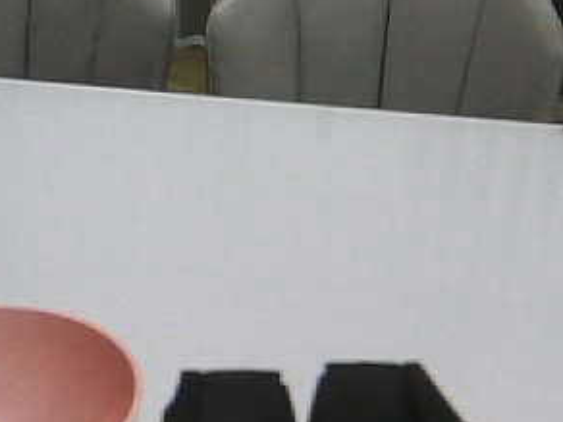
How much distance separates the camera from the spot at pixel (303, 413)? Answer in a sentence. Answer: The estimated depth of the spot at pixel (303, 413) from the camera is 0.449 m.
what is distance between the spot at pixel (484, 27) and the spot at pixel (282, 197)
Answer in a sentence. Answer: The spot at pixel (484, 27) and the spot at pixel (282, 197) sit about 0.656 m from each other.
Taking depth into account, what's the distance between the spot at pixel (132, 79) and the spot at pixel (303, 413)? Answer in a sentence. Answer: The spot at pixel (303, 413) lies at a distance from the spot at pixel (132, 79) of about 0.928 m.
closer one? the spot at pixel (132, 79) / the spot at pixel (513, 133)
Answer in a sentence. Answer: Comparing the spot at pixel (132, 79) with the spot at pixel (513, 133), the nearer to the camera is the spot at pixel (513, 133).
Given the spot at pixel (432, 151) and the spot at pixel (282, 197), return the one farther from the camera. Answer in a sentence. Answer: Measured from the camera, the farther of the spot at pixel (432, 151) and the spot at pixel (282, 197) is the spot at pixel (432, 151).
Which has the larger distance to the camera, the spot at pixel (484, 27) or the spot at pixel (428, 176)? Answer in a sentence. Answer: Of the spot at pixel (484, 27) and the spot at pixel (428, 176), the more remote from the camera is the spot at pixel (484, 27).
